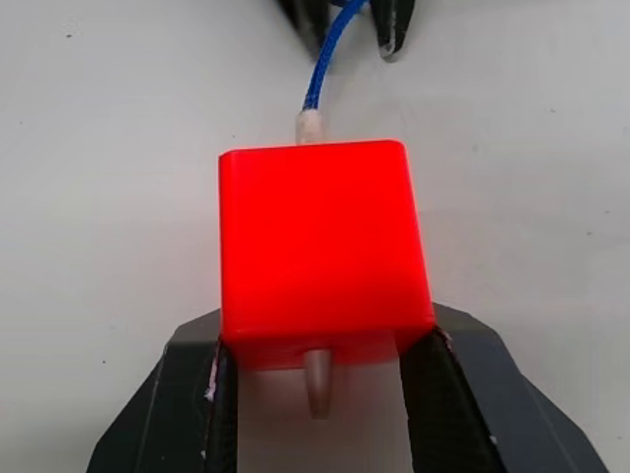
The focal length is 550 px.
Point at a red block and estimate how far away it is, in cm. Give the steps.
Pixel: (322, 255)
Edge pixels: (222, 261), (422, 248)
Span in the image = √((422 - 222)² + (261 - 248)²) = 200 px
Physical span ≈ 2.8 cm
Distance from the camera = focal length × physical span / span in the image = 550 × 2.8 / 200 = 7.7 cm
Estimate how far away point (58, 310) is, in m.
0.102
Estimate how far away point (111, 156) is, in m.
0.110
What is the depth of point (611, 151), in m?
0.108
